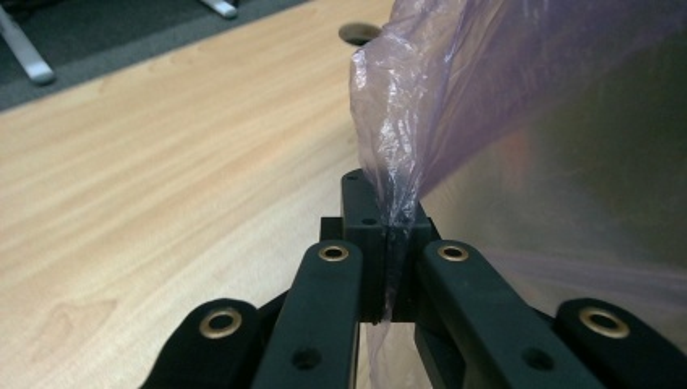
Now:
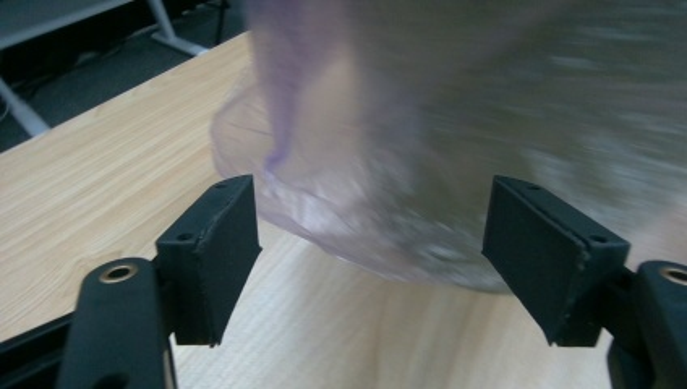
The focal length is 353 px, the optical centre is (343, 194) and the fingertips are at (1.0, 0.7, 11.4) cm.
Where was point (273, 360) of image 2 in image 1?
out of view
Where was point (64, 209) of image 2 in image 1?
[46, 223]
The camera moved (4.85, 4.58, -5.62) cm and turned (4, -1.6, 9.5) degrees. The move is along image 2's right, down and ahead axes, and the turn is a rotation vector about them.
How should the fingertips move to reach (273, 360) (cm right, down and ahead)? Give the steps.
Match in image 1: out of view, so can't triangulate
Estimated depth: about 18.2 cm
Right of the camera = (x - centre x) * depth / focal length = (273 - 343) * 18.2 / 353 = -3.6 cm
Down from the camera = (y - centre y) * depth / focal length = (360 - 194) * 18.2 / 353 = 8.6 cm
From the fingertips = (right, down, depth) - fingertips = (-3.6, 8.6, 18.2) - (1.0, 0.7, 11.4) = (-4.6, 7.9, 6.8) cm
Between the fingers? no
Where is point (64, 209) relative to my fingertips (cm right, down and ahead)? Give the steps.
Match in image 1: (46, 223)
Lens distortion: small
Without the rotation = (46, 223) rotated by (-4, 1.6, -9.5) degrees = (69, 295)
Parallax in y = 295 - 209 = 86 px
Pixels from centre = 295 - 194 = 101 px
Depth = (focal length * move down - pixels from centre * move ahead) / parallax = (353 * 4.58 - 101 * (-5.62)) / 86 = (1616.74 - (-567.62)) / 86 = 2184.36 / 86 = 25.4 cm
Right of the camera: about -20.4 cm
Down from the camera: about 1.1 cm
From the fingertips = (right, down, depth) - fingertips = (-20.4, 1.1, 25.4) - (1.0, 0.7, 11.4) = (-21.4, 0.4, 14.0) cm
Between the fingers? no
